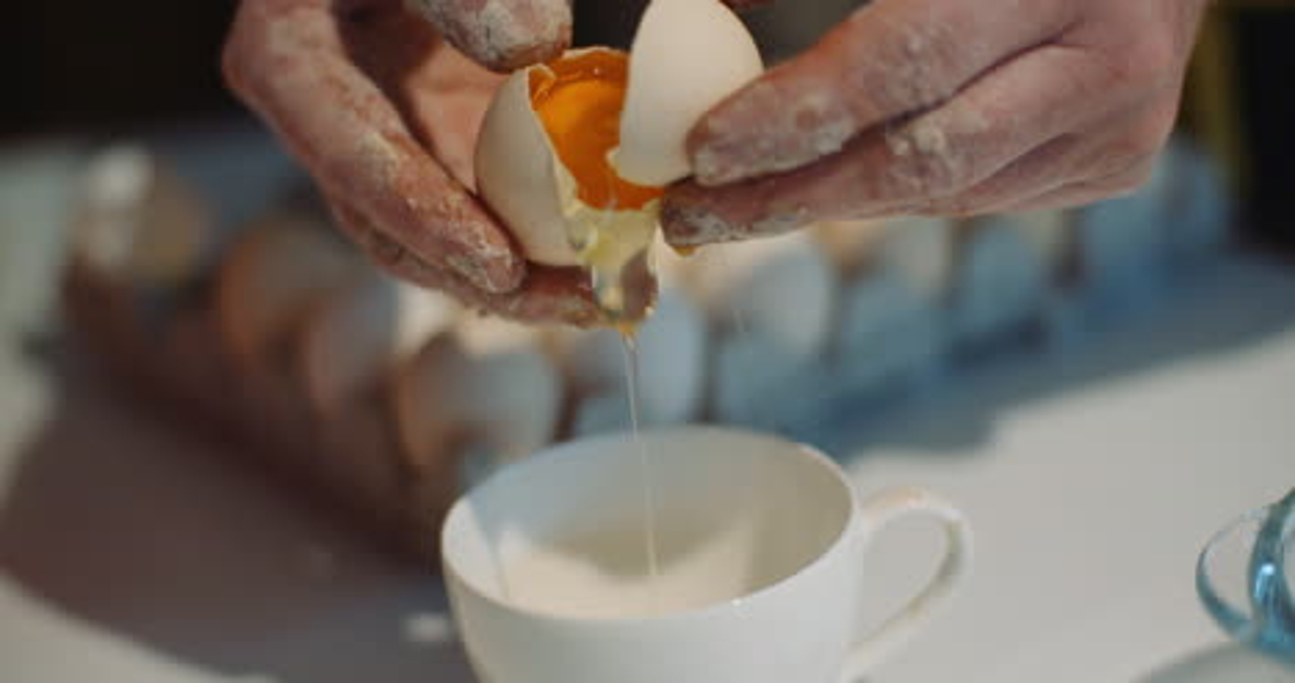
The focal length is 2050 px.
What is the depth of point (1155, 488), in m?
0.507
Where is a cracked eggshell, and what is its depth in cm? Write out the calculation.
Location: (524, 172)
Edge pixels: (504, 81), (549, 264)
Size in the image = √((549 - 504)² + (264 - 81)²) = 188 px
Physical size ≈ 3.8 cm
Depth = focal length · physical size / size in the image = 2050 · 3.8 / 188 = 41.4 cm
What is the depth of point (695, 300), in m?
0.535
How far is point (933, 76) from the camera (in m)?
0.395
